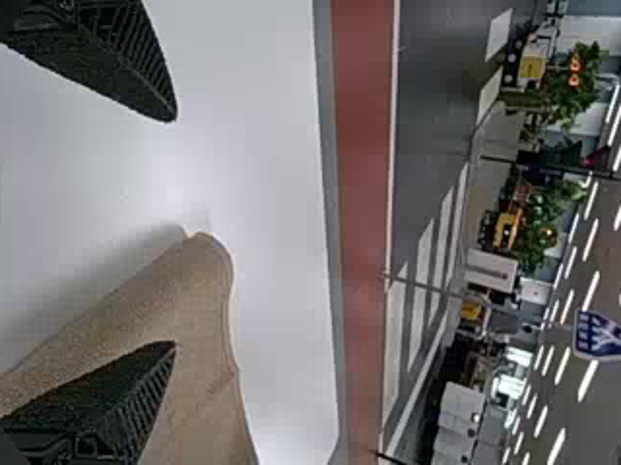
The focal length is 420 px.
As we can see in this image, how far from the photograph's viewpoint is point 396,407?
5.338m

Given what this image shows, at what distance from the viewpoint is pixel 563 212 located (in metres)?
10.225

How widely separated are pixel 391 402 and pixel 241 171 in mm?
5138

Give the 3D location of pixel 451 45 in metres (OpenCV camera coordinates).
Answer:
(1.364, -1.818, 3.947)

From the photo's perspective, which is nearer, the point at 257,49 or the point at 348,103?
the point at 257,49

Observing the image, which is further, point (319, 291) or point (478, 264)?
point (478, 264)

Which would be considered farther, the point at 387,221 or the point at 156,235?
the point at 387,221

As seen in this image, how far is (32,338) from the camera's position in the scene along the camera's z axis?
263 mm

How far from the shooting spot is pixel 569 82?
7503mm

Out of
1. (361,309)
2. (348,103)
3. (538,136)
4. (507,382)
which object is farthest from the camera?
(507,382)

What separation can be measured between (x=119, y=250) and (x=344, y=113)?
2.213 meters

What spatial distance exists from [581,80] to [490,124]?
273.0cm

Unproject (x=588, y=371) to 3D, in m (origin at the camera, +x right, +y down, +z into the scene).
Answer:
(4.575, 2.287, 6.504)

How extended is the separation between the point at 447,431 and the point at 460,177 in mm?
5112

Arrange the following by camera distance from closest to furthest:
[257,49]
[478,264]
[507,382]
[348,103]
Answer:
[257,49] → [348,103] → [478,264] → [507,382]

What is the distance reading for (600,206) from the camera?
28.559 ft

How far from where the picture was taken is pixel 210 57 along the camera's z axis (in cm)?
33.4

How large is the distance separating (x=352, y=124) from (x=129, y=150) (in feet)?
7.609

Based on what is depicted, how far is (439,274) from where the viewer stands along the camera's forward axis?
579.3cm

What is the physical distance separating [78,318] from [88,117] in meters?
0.129

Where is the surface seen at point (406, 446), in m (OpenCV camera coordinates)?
(1.558, 3.474, 6.674)

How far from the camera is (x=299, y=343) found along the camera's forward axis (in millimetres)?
589

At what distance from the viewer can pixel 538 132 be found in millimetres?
8926
